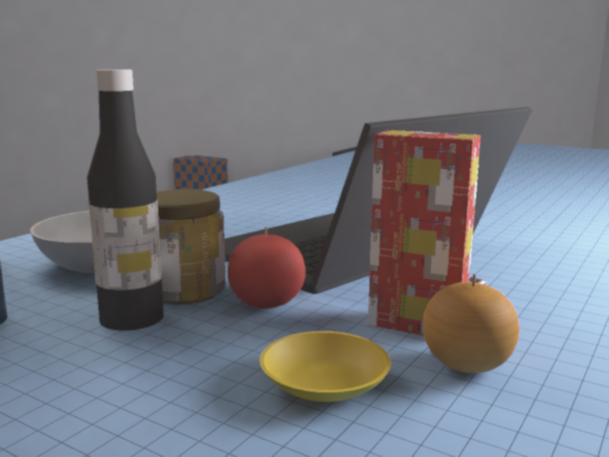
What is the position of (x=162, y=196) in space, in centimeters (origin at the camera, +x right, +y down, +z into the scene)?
(-14.6, -3.3, 64.4)

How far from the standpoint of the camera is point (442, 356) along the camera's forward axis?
1.596 feet

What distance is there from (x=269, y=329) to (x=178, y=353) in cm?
8.9

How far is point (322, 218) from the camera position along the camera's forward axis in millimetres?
930

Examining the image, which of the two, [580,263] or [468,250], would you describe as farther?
[580,263]

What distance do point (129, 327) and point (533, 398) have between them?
0.35 meters

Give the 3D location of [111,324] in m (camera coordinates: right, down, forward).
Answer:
(-0.176, 0.088, 0.575)

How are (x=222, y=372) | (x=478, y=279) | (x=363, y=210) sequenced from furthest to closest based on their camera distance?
(x=478, y=279), (x=363, y=210), (x=222, y=372)

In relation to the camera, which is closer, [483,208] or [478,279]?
[478,279]

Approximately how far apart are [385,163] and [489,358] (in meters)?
0.18

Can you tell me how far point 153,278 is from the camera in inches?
22.76

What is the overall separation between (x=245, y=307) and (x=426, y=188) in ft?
0.72

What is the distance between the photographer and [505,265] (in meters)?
0.76

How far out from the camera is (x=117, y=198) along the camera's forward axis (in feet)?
1.78

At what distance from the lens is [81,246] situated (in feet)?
2.21

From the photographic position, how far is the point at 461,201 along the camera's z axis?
524 mm

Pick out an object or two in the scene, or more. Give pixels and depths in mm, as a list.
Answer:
- jar [190,246]: 616 mm
- bowl [324,365]: 504 mm
- bottle [124,212]: 546 mm
- box [419,222]: 544 mm

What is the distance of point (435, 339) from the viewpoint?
48.5 cm
